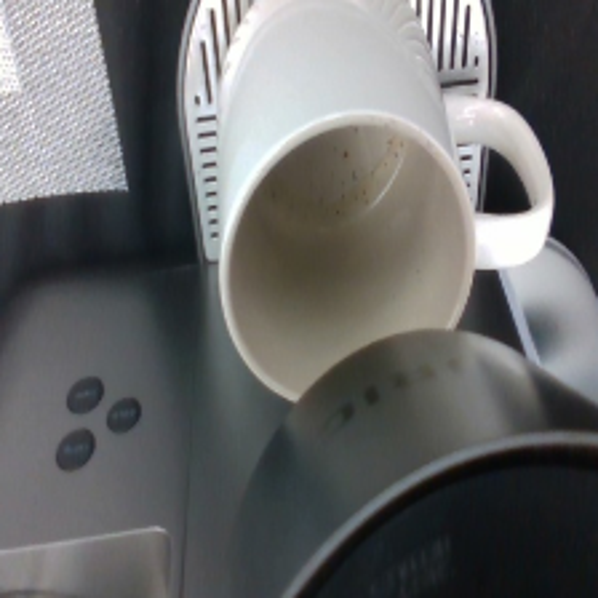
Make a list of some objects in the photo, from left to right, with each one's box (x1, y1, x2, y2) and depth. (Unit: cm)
1. silver textured sheet: [0, 0, 128, 203], 32.8 cm
2. metal drip tray: [179, 0, 497, 262], 30.0 cm
3. white mug: [219, 0, 553, 400], 32.5 cm

